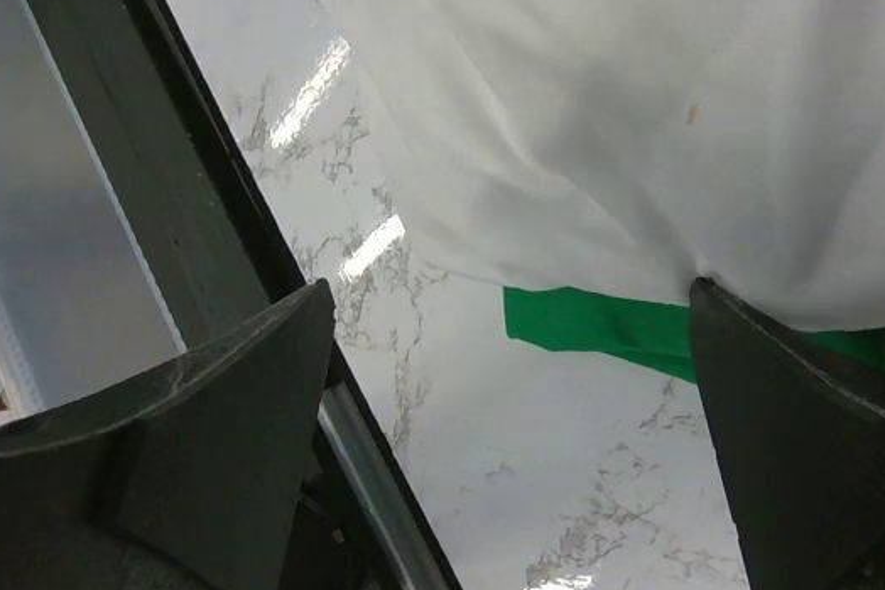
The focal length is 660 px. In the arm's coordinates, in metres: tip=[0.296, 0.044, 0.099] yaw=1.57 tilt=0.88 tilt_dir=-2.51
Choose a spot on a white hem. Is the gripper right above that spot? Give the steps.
White hem: at (841, 315)
Going straight down, the gripper lands at: (576, 278)
Offset right in the picture ≈ 0.063 m
Offset up in the picture ≈ 0.002 m
Picture right, in the arm's axes = (cos(yaw), sin(yaw)) = (cos(1.57), sin(1.57)) = (0.001, 1.000)
Picture up, in the arm's axes = (-sin(yaw), cos(yaw)) = (-1.000, 0.001)
Move = offset right × picture right + offset up × picture up = 0.063 × (0.001, 1.000) + 0.002 × (-1.000, 0.001) = (-0.002, 0.063) m
Target = tip + move = (0.296, 0.044) + (-0.002, 0.063) = (0.294, 0.107) m
Length of the move = √((-0.002)² + 0.063²) = 0.063 m
Lined up (within 0.02 m)? 0.063 ≥ 0.02, so no
